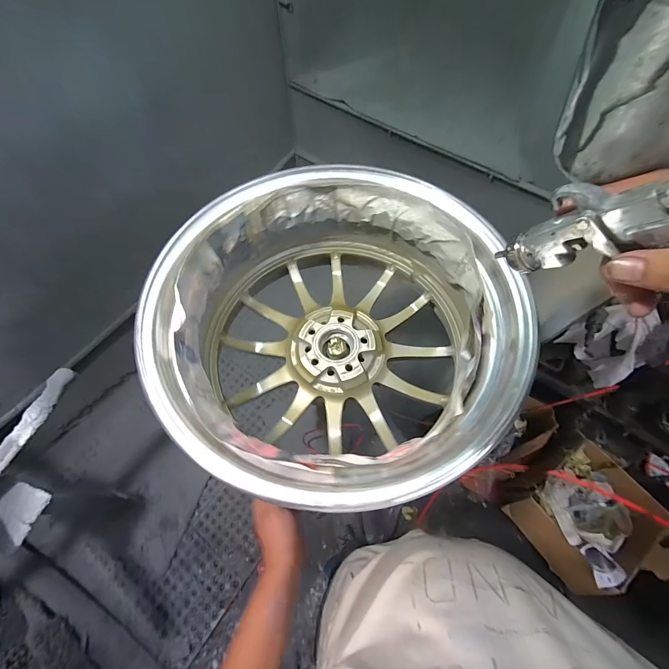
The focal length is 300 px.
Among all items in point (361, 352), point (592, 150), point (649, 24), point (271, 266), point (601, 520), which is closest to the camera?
point (649, 24)

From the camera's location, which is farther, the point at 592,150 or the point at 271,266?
the point at 271,266

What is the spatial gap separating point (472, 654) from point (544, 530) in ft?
4.053

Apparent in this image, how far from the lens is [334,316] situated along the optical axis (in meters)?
0.568

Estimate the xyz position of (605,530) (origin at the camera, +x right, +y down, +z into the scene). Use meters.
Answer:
(1.047, 0.757, 1.174)

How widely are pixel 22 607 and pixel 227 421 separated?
4.888ft

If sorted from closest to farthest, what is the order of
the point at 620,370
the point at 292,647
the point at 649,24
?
the point at 649,24 → the point at 620,370 → the point at 292,647

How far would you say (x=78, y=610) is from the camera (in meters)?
1.137

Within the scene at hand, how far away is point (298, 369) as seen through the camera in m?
0.534

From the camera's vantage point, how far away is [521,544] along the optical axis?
49.04 inches

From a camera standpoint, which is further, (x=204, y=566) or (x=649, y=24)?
(x=204, y=566)

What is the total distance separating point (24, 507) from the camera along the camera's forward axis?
2.387 ft

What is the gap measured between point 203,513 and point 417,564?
1.255 m

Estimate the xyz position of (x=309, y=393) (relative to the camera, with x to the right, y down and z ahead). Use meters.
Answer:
(-0.042, 0.100, 0.518)

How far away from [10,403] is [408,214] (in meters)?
1.661

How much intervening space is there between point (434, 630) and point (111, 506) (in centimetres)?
160.0

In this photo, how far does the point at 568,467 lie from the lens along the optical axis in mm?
1293

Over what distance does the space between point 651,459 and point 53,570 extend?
2696 mm

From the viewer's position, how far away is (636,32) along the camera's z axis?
12.8 cm

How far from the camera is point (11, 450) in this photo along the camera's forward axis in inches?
27.69

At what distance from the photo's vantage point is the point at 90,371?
4.775 feet

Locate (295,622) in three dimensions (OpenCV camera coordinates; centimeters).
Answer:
(-14.0, 103.8, 109.6)

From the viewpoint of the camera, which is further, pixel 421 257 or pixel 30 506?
pixel 30 506
